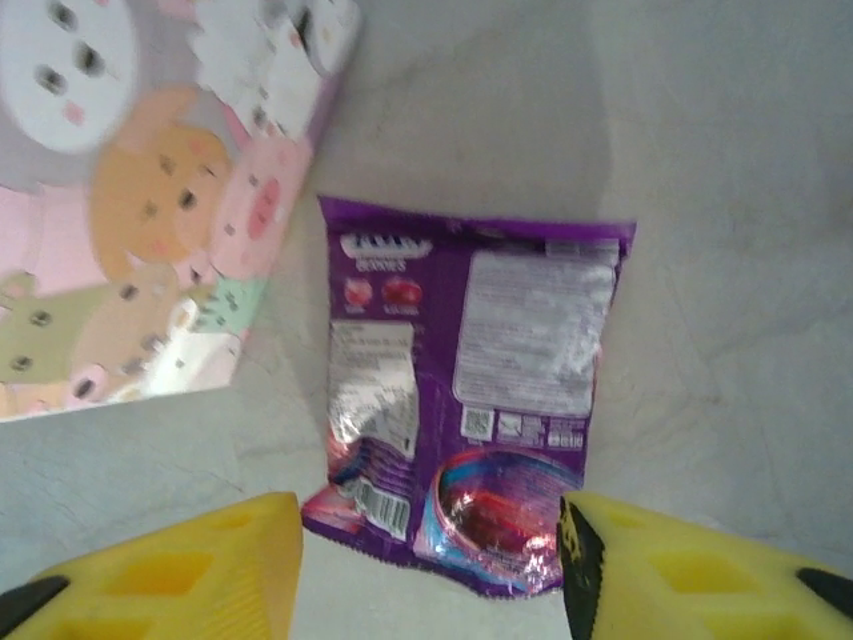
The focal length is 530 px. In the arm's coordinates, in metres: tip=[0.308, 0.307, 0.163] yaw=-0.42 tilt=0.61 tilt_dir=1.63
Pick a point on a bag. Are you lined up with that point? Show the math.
Bag: at (148, 215)
Where the gripper would land if lowered straight down: (520, 431)
Offset right in the picture ≈ -0.117 m
Offset up in the picture ≈ 0.080 m
Picture right, in the arm's axes = (cos(yaw), sin(yaw)) = (cos(-0.42), sin(-0.42)) = (0.913, -0.408)
Picture up, in the arm's axes = (-sin(yaw), cos(yaw)) = (0.408, 0.913)
Move = offset right × picture right + offset up × picture up = -0.117 × (0.913, -0.408) + 0.080 × (0.408, 0.913) = (-0.074, 0.121) m
New position = tip + move = (0.308, 0.307) + (-0.074, 0.121) = (0.234, 0.428) m
Distance to move = √((-0.074)² + 0.121²) = 0.142 m
Lined up (within 0.02 m)? 0.142 ≥ 0.02, so no
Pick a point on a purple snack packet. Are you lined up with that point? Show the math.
Purple snack packet: at (469, 387)
Where the gripper would land if lowered straight down: (520, 431)
Offset right in the picture ≈ -0.019 m
Offset up in the picture ≈ 0.017 m
Picture right, in the arm's axes = (cos(yaw), sin(yaw)) = (cos(-0.42), sin(-0.42)) = (0.913, -0.408)
Picture up, in the arm's axes = (-sin(yaw), cos(yaw)) = (0.408, 0.913)
Move = offset right × picture right + offset up × picture up = -0.019 × (0.913, -0.408) + 0.017 × (0.408, 0.913) = (-0.010, 0.023) m
New position = tip + move = (0.308, 0.307) + (-0.010, 0.023) = (0.298, 0.330) m
Distance to move = √((-0.010)² + 0.023²) = 0.025 m
Lined up (within 0.02 m)? 0.025 ≥ 0.02, so no
